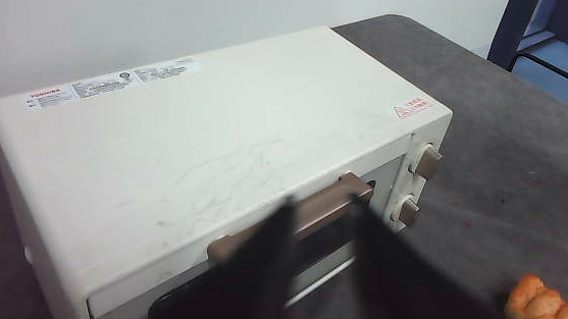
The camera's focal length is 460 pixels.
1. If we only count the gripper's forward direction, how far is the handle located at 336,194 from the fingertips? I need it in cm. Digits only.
20.9
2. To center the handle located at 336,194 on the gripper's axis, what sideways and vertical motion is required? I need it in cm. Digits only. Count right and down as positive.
[0.9, 12.8]
